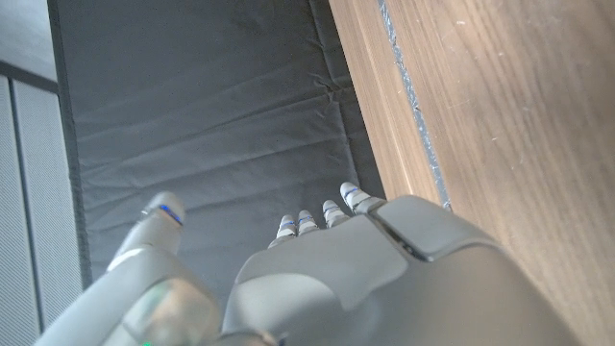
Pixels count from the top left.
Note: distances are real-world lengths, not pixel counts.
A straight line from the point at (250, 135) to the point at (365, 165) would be 30 cm long.
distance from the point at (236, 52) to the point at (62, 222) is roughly 133 cm
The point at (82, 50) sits 65 cm from the camera.
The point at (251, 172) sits 56 cm from the camera.
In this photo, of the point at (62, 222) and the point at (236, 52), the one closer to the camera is the point at (236, 52).
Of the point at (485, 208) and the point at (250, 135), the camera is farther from the point at (250, 135).
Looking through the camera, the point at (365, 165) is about 52 cm away.
